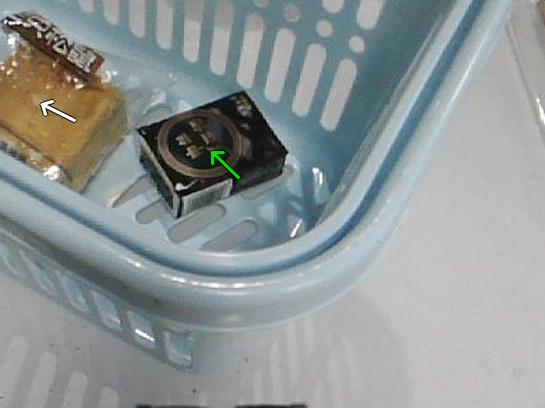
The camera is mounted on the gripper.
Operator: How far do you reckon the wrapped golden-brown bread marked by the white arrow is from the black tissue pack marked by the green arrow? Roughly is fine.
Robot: ~99 millimetres
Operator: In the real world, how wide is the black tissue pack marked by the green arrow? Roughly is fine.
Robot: ~78 millimetres
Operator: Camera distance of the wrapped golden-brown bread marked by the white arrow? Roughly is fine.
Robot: ~376 millimetres
